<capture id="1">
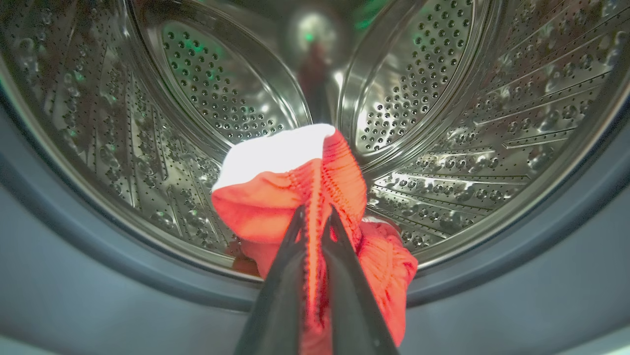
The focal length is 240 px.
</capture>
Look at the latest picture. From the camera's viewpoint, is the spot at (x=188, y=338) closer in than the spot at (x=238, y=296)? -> Yes
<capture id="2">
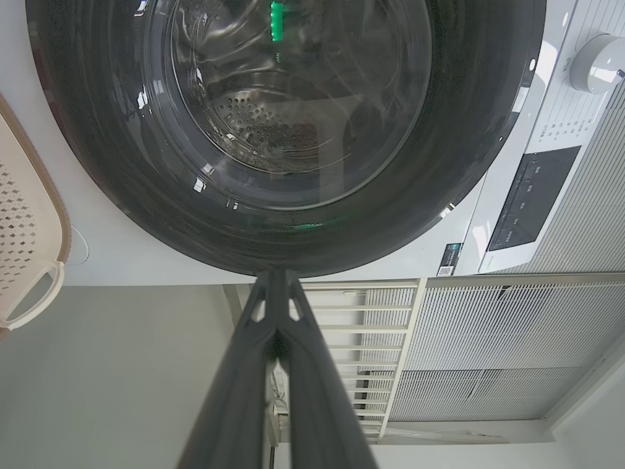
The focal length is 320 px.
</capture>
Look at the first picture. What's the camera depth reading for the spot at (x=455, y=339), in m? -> About 0.139 m
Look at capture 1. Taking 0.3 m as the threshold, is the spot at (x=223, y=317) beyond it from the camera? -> No
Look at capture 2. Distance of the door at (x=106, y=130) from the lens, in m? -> About 0.341 m
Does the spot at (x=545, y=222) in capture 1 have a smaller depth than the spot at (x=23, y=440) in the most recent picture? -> Yes
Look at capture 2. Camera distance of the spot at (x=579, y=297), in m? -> About 1.802 m
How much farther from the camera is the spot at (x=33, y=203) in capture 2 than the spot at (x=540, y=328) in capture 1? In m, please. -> 0.292 m
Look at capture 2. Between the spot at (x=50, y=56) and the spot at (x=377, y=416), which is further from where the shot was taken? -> The spot at (x=377, y=416)
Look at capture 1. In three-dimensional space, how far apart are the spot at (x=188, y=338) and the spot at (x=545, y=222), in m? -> About 0.220 m
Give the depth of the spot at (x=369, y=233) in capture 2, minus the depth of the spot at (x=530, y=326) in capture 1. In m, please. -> 0.319 m
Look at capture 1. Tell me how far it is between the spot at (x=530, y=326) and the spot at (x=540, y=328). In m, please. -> About 0.004 m
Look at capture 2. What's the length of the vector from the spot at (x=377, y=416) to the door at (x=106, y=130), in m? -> About 2.615 m
